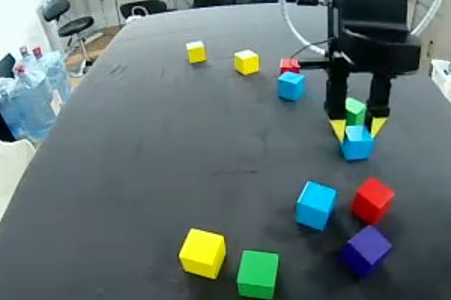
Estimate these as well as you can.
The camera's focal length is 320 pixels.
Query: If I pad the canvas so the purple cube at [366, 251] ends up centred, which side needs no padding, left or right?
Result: left
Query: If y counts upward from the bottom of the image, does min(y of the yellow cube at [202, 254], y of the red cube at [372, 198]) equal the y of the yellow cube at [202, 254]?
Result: yes
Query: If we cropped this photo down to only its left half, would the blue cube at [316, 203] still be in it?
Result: no
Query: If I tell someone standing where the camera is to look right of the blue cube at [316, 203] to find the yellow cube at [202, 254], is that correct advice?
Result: no
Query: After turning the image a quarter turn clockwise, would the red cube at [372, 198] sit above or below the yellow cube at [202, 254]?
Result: below
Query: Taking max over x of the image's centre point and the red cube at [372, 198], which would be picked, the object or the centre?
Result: the object
